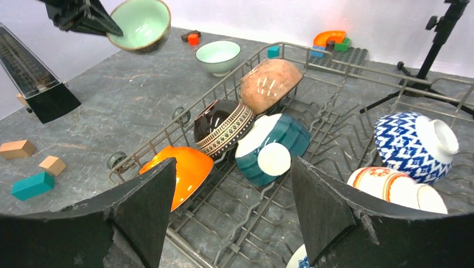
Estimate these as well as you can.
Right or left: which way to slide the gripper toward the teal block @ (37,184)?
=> Left.
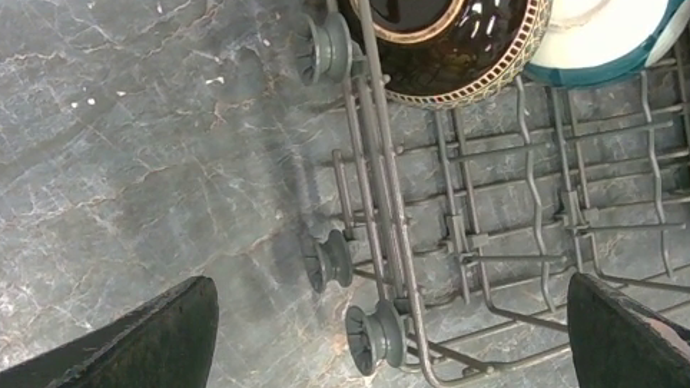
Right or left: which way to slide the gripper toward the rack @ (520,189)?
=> Right.
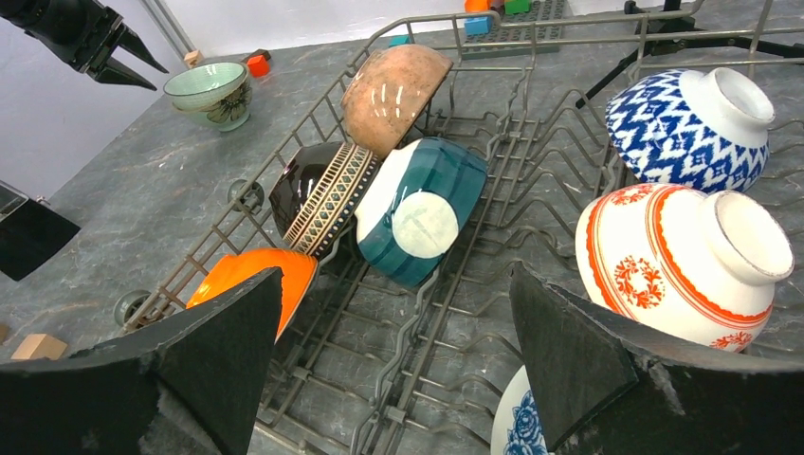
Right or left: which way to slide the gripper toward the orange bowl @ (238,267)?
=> Left.
